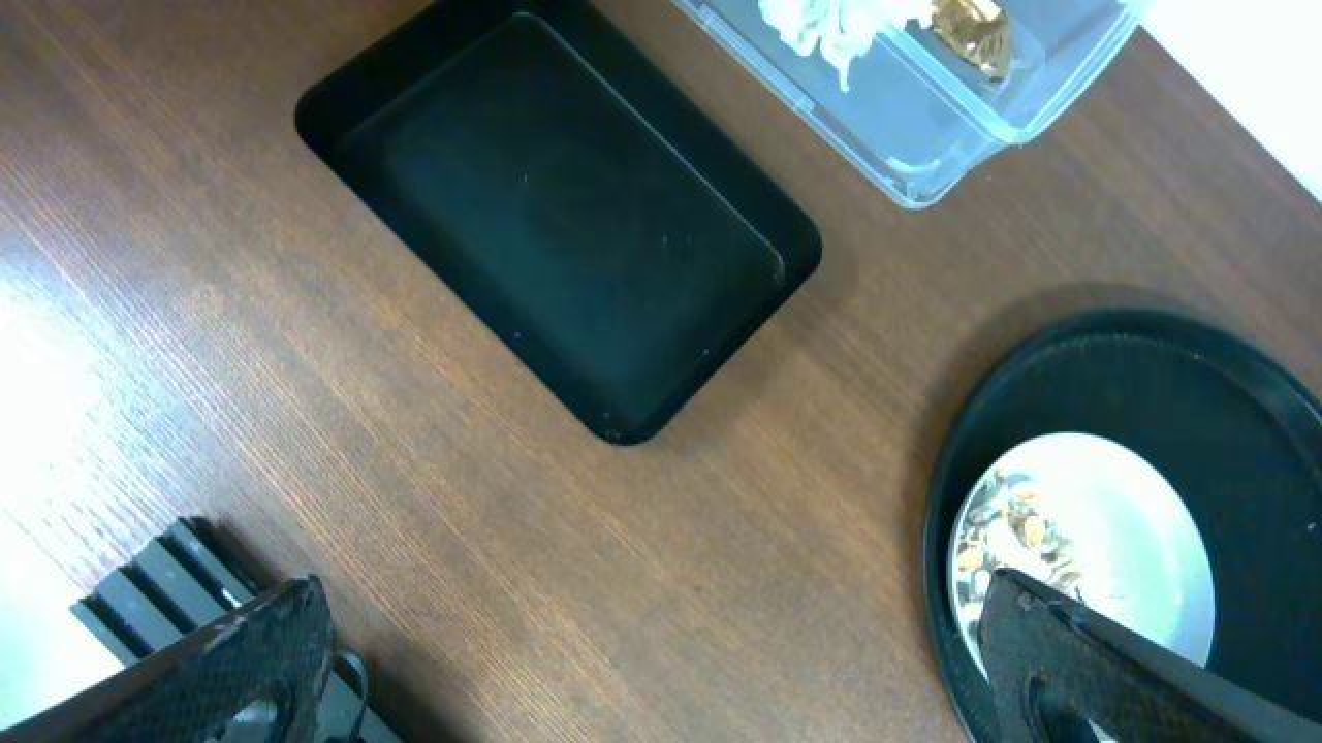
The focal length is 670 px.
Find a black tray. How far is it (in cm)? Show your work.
Location: (562, 186)
Edge pixels: (454, 290), (664, 79)
Size in the image = sqrt((664 - 454)^2 + (290 - 79)^2) = 298 px
Physical size ≈ 19.6 cm
Depth = focal length * physical size / size in the image = 670 * 19.6 / 298 = 44.1 cm
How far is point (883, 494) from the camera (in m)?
0.429
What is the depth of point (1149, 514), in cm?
44.5
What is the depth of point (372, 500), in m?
0.372
